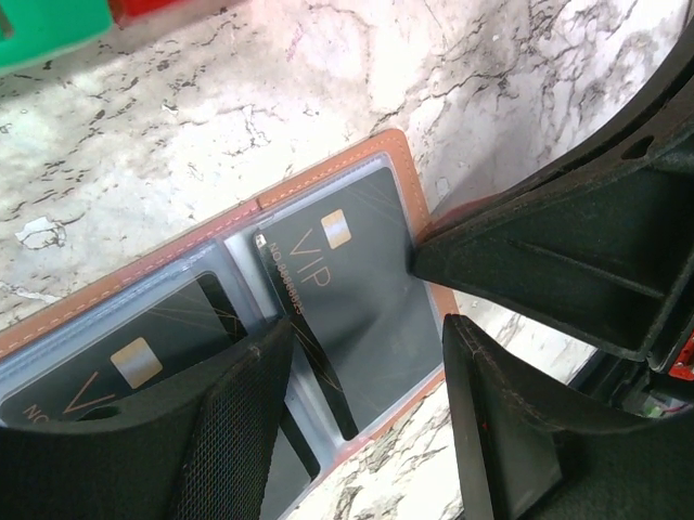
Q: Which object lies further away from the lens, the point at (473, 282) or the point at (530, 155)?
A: point at (530, 155)
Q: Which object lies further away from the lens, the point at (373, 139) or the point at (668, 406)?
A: point at (668, 406)
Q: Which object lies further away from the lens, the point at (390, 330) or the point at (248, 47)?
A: point at (390, 330)
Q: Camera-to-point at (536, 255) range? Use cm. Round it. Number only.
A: 15
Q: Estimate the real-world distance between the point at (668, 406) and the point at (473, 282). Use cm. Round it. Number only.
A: 28
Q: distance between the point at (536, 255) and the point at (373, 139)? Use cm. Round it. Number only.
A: 7
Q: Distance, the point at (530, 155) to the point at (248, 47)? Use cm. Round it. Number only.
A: 14
